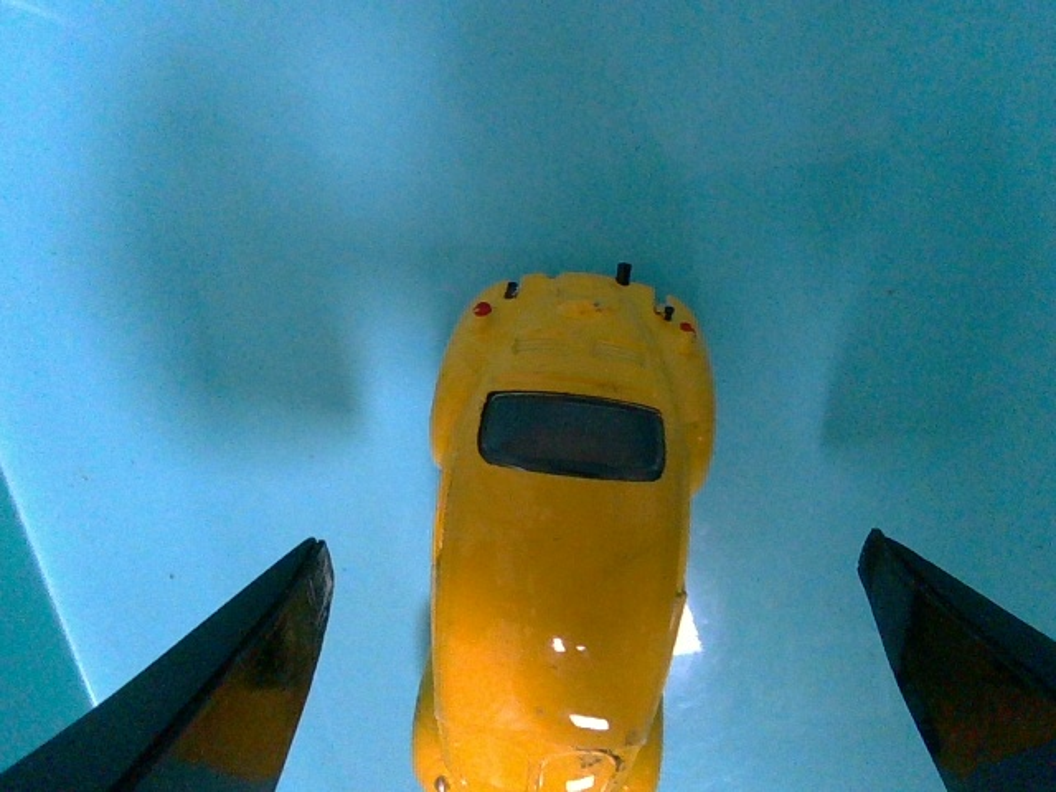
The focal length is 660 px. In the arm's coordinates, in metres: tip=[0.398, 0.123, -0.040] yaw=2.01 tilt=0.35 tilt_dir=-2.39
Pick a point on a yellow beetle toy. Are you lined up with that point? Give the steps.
Yellow beetle toy: at (561, 543)
Going straight down, the gripper lands at: (585, 544)
Offset right in the image ≈ -0.003 m
Offset up in the image ≈ 0.008 m
Image right, in the arm's axes = (cos(yaw), sin(yaw)) = (cos(2.01), sin(2.01)) = (-0.425, 0.905)
Image up, in the arm's axes = (-sin(yaw), cos(yaw)) = (-0.905, -0.425)
Move = offset right × image right + offset up × image up = -0.003 × (-0.425, 0.905) + 0.008 × (-0.905, -0.425) = (-0.006, -0.006) m
New position = tip + move = (0.398, 0.123) + (-0.006, -0.006) = (0.392, 0.117) m
Length of the move = √((-0.006)² + (-0.006)²) = 0.008 m
Lined up (within 0.02 m)? 0.008 < 0.02, so yes
